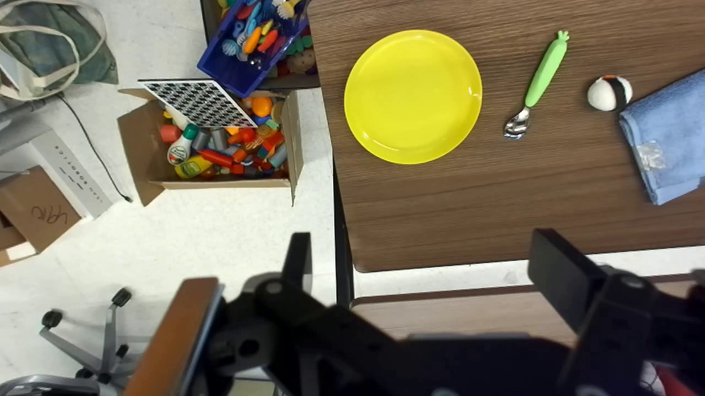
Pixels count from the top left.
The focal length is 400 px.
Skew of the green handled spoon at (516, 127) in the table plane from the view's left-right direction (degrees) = 73
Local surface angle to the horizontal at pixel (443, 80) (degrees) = 1
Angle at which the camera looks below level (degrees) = 61
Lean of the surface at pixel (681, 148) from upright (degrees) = 89
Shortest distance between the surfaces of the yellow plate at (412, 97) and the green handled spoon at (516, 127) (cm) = 4.6
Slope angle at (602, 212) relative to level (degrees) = 0
